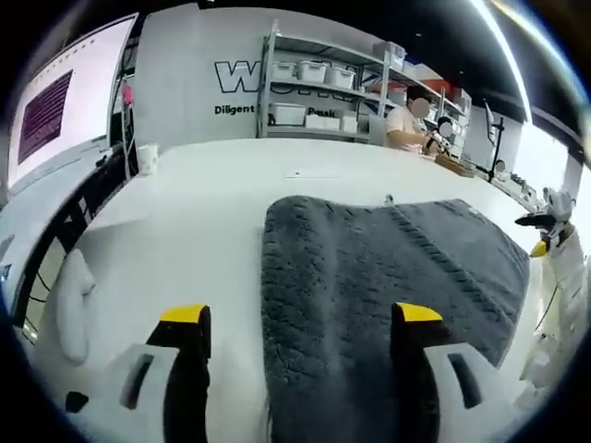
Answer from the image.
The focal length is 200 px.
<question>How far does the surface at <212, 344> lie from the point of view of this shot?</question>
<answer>Roughly 12.3 cm</answer>
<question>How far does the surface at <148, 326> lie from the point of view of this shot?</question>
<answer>Roughly 11.8 cm</answer>
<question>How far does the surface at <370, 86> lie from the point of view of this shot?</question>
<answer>Roughly 228.8 cm</answer>
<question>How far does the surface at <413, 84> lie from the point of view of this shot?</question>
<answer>Roughly 221.9 cm</answer>
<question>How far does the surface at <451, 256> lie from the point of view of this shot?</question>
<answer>Roughly 23.5 cm</answer>
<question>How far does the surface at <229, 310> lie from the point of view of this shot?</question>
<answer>Roughly 15.5 cm</answer>
